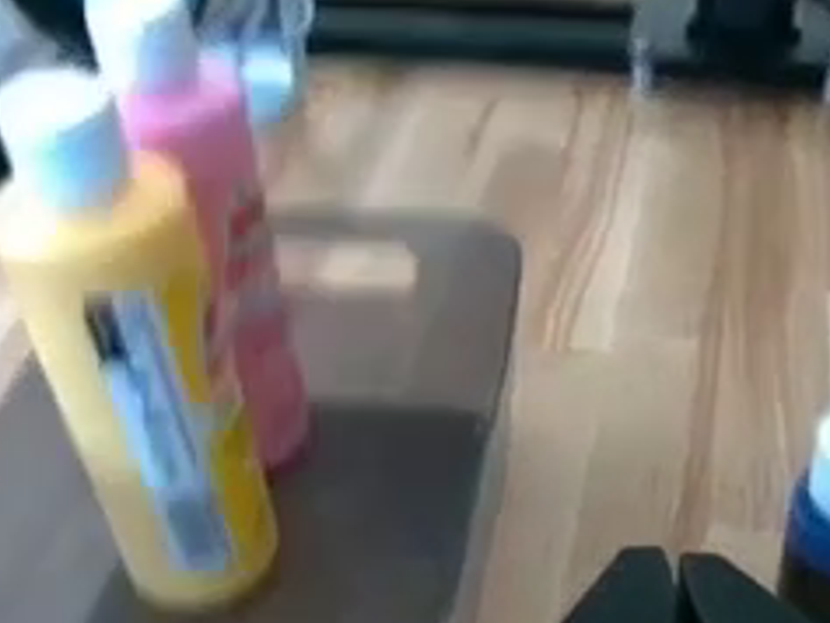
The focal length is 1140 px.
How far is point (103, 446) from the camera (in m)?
0.310
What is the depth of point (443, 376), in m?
0.433
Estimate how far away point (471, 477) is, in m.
0.409
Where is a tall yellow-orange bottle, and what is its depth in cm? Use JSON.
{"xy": [89, 218], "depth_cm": 27.4}
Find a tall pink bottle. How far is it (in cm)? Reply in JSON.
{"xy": [183, 103], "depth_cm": 32.1}
